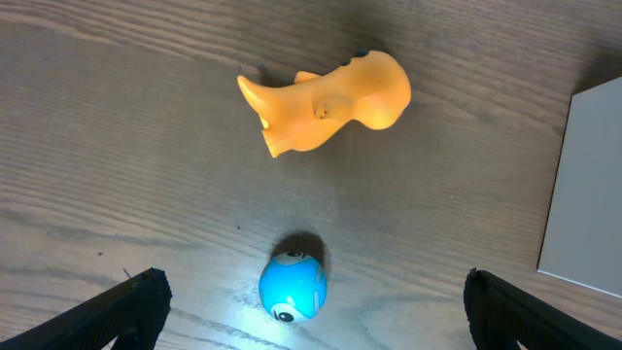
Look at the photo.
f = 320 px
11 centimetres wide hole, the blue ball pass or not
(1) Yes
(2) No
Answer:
(1) Yes
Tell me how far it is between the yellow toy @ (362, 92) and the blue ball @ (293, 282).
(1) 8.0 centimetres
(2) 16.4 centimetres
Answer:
(2) 16.4 centimetres
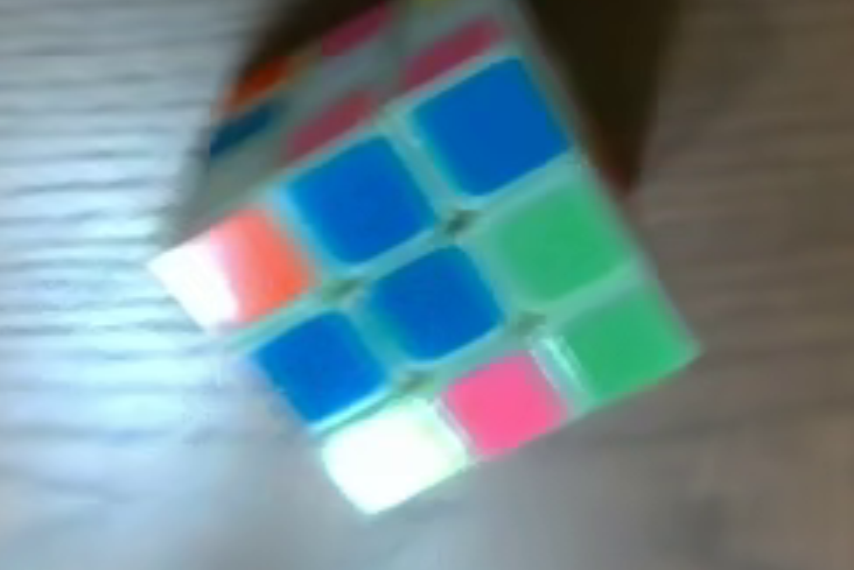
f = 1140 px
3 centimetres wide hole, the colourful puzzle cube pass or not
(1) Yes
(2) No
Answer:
(2) No
